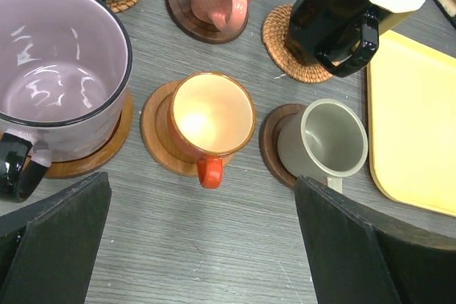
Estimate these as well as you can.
### If we only count the gripper's forward direction, how far is the tiny orange cup @ (212, 113) from the fingertips in inches? Tell me briefly.
3.1 in forward.

### gripper has to go right for the square yellow tray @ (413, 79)? Answer yes or no.
Yes

### Do we move right or left to line up with the purple mug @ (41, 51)? Tell me briefly.
I'd say left.

### does the black cup @ (335, 26) fall within 5.6 in of gripper tips
Answer yes or no.
No

### How much approach distance remains between the fingertips and the woven coaster @ (274, 29) in inches? Tell me briefly.
That'd be 9.3 in.

